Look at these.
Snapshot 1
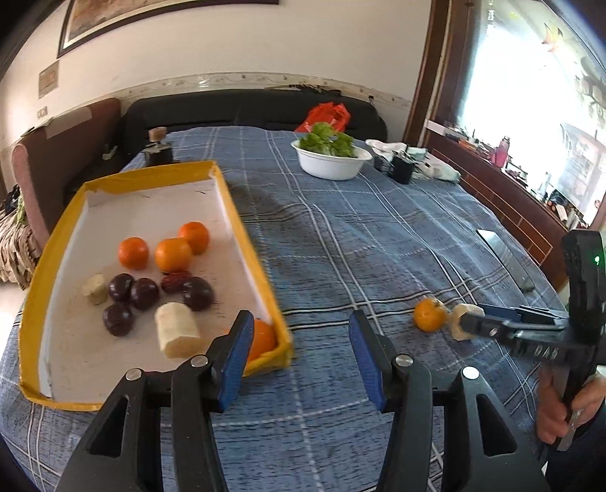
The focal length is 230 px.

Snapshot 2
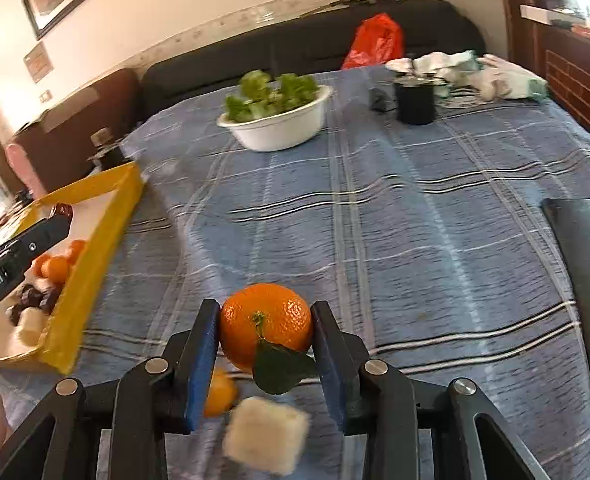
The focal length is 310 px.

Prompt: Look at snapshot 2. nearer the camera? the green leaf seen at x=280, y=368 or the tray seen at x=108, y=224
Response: The green leaf.

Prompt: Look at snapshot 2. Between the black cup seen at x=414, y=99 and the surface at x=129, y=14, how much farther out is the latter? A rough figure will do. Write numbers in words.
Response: Thirty-eight inches.

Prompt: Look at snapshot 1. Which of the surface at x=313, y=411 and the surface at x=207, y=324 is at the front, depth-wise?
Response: The surface at x=313, y=411.

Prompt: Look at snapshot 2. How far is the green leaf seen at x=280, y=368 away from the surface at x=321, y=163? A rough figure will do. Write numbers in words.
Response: Ten inches.

